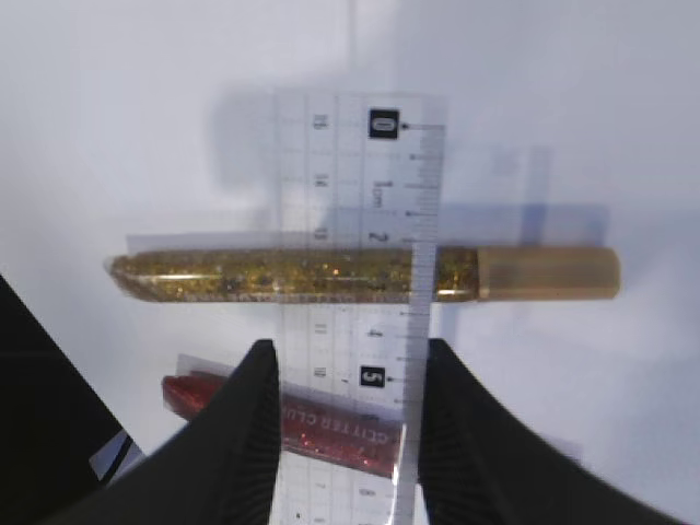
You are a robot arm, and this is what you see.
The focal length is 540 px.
farther from camera: the spot at pixel (214,446) or the gold glue pen at pixel (361,275)?
A) the spot at pixel (214,446)
B) the gold glue pen at pixel (361,275)
B
farther from camera: the spot at pixel (21,79) or the spot at pixel (515,429)?
A) the spot at pixel (515,429)
B) the spot at pixel (21,79)
B
farther from camera: the spot at pixel (396,36) or the spot at pixel (209,334)?
A) the spot at pixel (396,36)
B) the spot at pixel (209,334)
B
farther from camera: the spot at pixel (71,211) or the spot at pixel (560,73)?
A) the spot at pixel (71,211)
B) the spot at pixel (560,73)
A
Distance between the gold glue pen at pixel (361,275) and the spot at pixel (209,334) please
A) 106 mm
B) 59 mm
B
